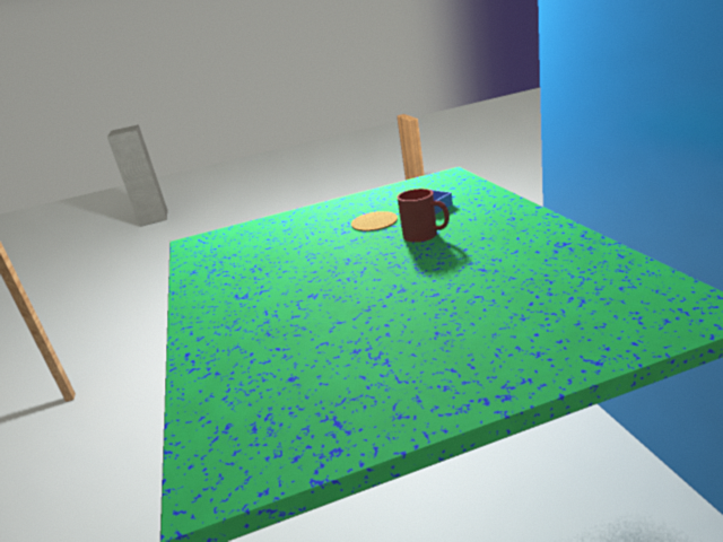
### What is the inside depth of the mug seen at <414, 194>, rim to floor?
3.2 inches.

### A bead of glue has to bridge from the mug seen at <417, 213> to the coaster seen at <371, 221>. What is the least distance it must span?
2.2 inches.

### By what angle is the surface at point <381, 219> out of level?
0 deg.

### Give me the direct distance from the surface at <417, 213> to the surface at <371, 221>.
7.0 inches.

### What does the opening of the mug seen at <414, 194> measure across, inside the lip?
2.5 inches.

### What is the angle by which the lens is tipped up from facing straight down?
64 deg.

